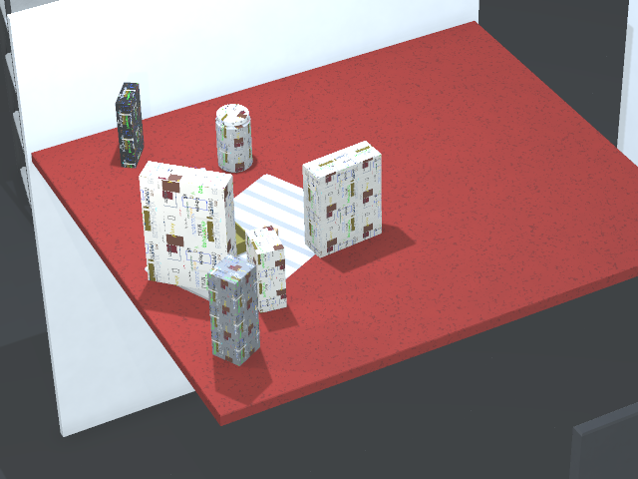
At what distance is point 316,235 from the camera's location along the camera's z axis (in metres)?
4.64

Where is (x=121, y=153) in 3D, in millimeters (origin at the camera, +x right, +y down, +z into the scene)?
(-469, -205, 4942)

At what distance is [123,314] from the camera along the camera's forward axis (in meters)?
5.45

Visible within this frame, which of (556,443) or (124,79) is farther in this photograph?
(556,443)

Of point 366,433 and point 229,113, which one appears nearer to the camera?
point 229,113

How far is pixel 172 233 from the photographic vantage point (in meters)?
4.52

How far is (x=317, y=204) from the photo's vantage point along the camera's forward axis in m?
4.58

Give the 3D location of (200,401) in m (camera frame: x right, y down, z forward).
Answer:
(-0.322, 0.442, 5.686)

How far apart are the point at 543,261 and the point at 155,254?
2.837ft

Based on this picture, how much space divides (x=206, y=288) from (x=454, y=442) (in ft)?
3.96

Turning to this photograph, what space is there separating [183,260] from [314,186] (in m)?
0.33

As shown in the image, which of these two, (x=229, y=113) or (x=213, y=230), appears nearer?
(x=213, y=230)

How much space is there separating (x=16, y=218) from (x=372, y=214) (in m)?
1.98

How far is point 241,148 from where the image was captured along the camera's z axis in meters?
4.90

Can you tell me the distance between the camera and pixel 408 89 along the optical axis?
5211mm

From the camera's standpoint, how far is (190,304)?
4552 millimetres

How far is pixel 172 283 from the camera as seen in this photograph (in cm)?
460.7

